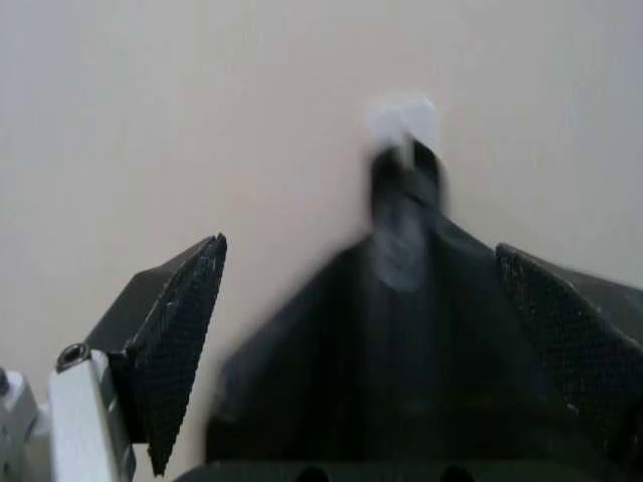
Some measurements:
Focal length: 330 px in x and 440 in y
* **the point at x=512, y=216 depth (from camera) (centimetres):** 22
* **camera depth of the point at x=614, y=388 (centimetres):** 7
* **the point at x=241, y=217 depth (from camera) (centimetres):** 26
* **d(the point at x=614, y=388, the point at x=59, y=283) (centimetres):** 37
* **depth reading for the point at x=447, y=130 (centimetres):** 23
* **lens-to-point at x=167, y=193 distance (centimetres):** 28
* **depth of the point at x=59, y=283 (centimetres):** 29
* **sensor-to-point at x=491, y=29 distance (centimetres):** 23
